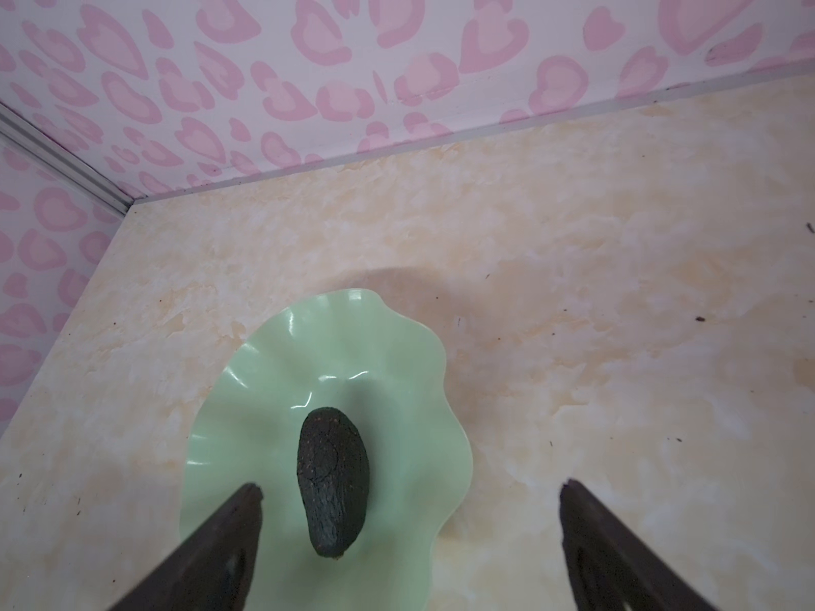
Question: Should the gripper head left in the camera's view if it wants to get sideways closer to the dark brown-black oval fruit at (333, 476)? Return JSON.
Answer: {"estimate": "yes"}

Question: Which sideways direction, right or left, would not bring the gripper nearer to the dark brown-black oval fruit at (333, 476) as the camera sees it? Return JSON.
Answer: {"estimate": "right"}

